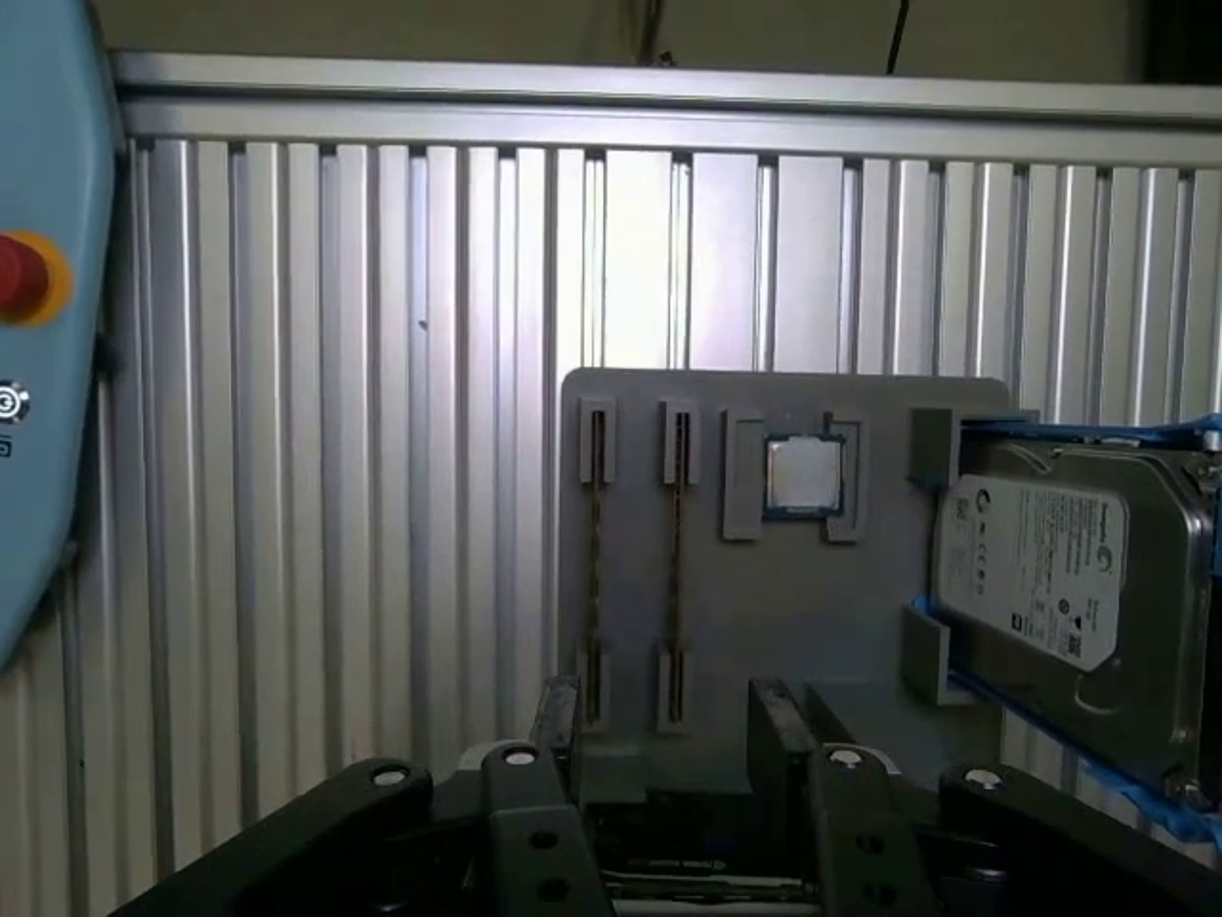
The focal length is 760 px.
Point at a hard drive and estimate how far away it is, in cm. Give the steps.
Pixel: (1075, 553)
Edge pixels: (1076, 436), (1076, 747)
Span in pixels = 747 - 436 = 311 px
Actual span ≈ 10.4 cm
Depth = focal length · actual span / span in pixels = 760 · 10.4 / 311 = 25.4 cm
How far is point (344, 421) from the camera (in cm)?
34.1
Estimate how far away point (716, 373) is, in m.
0.341
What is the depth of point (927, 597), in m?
0.350
